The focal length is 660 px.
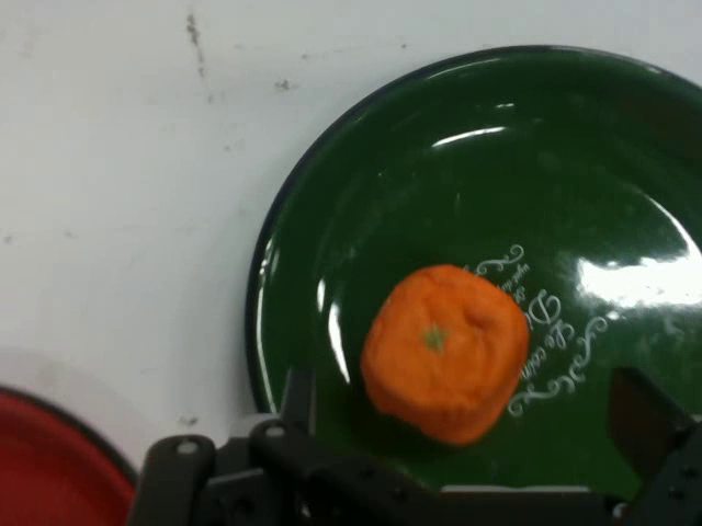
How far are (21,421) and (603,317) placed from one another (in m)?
0.235

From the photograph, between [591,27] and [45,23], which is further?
[45,23]

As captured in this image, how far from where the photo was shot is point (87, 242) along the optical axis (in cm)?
31.7

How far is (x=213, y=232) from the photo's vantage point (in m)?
0.311

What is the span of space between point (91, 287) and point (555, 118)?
0.741 feet

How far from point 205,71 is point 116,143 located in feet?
0.189

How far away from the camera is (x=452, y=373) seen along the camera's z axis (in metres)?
0.228

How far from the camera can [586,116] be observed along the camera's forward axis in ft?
0.979

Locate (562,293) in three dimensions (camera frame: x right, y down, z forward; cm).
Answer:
(8.9, 1.3, 28.0)

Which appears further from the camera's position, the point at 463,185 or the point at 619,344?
the point at 463,185

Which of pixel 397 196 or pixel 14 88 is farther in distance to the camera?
pixel 14 88

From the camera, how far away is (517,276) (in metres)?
0.285

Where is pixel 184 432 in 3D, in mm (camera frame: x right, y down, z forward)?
(-70, 72, 282)

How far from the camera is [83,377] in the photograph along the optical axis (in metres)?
0.295

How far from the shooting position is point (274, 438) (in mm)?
125

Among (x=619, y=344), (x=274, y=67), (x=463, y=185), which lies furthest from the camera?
(x=274, y=67)

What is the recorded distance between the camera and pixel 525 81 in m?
0.298

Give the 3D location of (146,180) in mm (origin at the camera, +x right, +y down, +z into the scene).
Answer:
(-100, -40, 325)

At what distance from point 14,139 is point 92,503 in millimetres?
189

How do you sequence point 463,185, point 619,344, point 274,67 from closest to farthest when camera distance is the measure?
point 619,344 → point 463,185 → point 274,67

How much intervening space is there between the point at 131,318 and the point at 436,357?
0.148m

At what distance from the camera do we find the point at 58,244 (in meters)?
0.318

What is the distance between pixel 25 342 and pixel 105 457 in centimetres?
9.1
